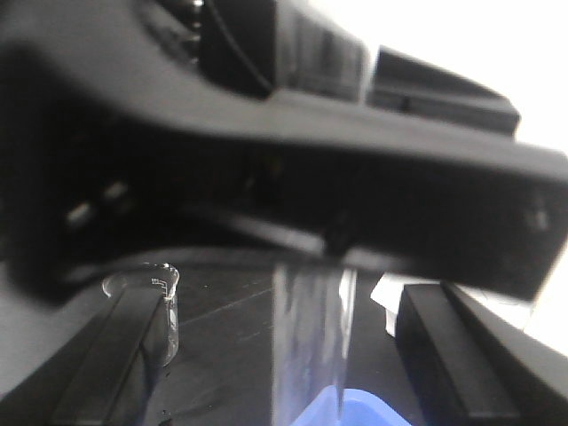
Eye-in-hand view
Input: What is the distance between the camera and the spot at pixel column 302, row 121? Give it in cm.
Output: Around 5.6 centimeters
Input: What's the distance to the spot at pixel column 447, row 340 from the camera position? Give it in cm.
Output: Around 8.3 centimeters
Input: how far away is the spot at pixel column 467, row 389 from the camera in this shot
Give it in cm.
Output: Around 7.3 centimeters
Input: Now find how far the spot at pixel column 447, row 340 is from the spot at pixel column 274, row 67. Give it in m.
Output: Around 0.068 meters
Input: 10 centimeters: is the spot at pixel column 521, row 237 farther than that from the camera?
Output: No
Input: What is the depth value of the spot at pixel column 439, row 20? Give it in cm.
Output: Around 71.0 centimeters
